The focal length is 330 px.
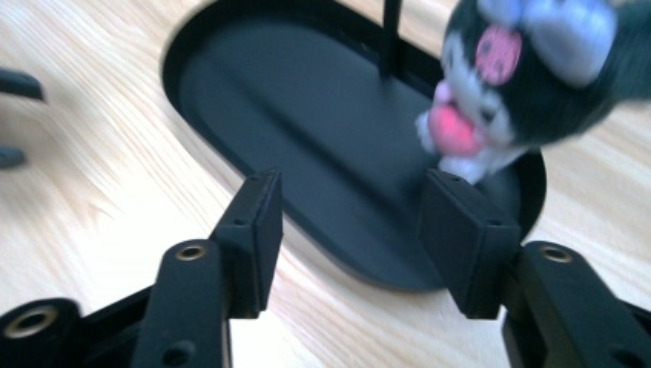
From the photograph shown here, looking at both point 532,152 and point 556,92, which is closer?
point 556,92

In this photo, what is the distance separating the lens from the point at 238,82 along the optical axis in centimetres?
27.5

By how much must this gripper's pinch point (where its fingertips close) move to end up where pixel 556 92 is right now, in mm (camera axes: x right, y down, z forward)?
(82, -44, 17)

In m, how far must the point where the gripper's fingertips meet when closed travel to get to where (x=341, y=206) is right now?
0.114

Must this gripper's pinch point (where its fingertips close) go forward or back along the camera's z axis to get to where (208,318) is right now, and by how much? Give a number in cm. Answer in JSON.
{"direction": "back", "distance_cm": 5.8}

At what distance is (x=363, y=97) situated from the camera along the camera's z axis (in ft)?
0.848

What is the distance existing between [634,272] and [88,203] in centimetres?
36.5

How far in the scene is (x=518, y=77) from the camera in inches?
5.21

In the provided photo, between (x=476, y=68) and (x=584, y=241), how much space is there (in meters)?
0.145

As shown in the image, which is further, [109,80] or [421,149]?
[109,80]

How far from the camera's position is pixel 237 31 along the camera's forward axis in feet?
0.975

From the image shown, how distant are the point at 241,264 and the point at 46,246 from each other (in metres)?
0.239

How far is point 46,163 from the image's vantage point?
262 mm

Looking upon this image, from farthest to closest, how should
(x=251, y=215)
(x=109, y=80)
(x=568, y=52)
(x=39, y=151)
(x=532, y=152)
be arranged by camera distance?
(x=109, y=80) → (x=39, y=151) → (x=532, y=152) → (x=568, y=52) → (x=251, y=215)

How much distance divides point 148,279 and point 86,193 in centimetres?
8.9

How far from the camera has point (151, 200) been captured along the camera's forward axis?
24.1cm

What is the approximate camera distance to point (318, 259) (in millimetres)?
215

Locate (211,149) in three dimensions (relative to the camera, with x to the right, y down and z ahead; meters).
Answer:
(-0.085, -0.027, 0.251)

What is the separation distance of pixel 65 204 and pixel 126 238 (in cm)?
6.1

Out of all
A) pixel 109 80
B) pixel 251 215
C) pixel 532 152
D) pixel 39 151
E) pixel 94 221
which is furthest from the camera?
pixel 109 80

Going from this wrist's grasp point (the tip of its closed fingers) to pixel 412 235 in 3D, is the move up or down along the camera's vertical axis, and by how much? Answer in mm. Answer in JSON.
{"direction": "down", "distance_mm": 24}

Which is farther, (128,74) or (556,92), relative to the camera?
(128,74)

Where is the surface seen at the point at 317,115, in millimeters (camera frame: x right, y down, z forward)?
(-5, -53, 255)

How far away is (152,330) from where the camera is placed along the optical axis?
52 millimetres

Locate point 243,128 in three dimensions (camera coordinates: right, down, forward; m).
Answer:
(-0.062, -0.044, 0.257)

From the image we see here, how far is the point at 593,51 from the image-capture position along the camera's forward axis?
4.50 inches

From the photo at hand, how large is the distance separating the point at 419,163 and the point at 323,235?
0.277 feet
